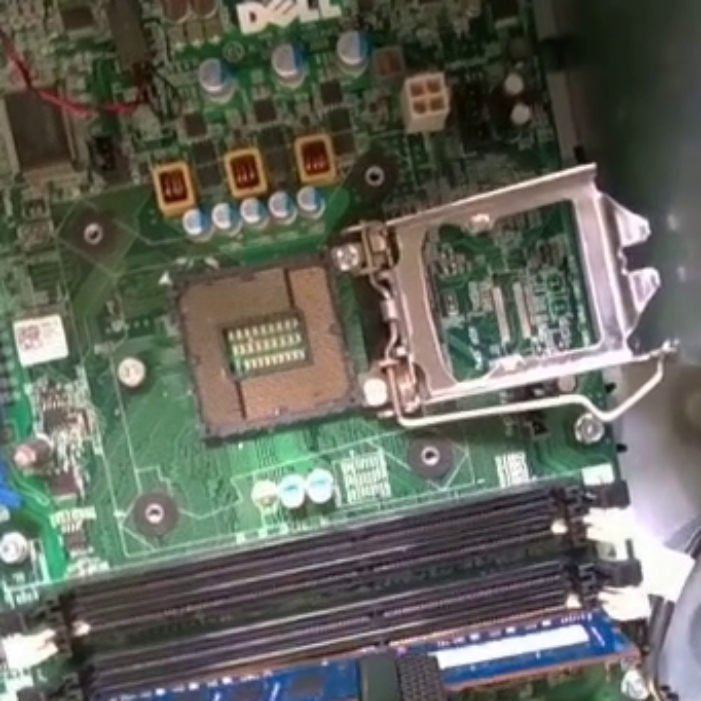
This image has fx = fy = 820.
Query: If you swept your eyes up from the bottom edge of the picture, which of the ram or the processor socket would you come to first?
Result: the ram
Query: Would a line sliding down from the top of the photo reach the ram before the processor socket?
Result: no
